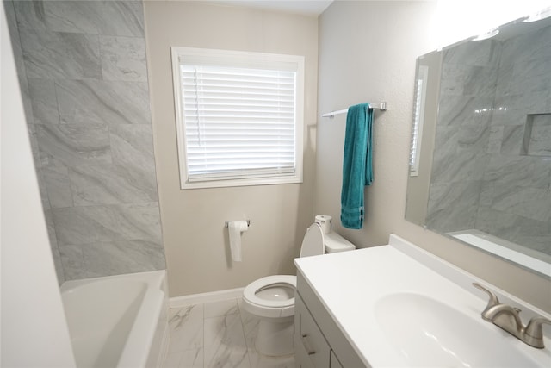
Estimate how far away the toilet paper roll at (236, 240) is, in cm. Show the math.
Opposite edges: (236, 220), (240, 261)
Real size ≈ 35.8 cm
Size in the image = √((240 - 236)² + (261 - 220)²) = 41 px
Focal length ≈ 240 px
Distance from the camera = focal length × real size / size in the image = 240 × 35.8 / 41 = 209.6 cm
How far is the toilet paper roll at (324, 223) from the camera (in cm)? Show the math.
Opposite edges: (324, 214), (324, 233)
Real size ≈ 14.2 cm
Size in the image = 233 - 214 = 19 px
Distance from the camera = focal length × real size / size in the image = 240 × 14.2 / 19 = 179.4 cm
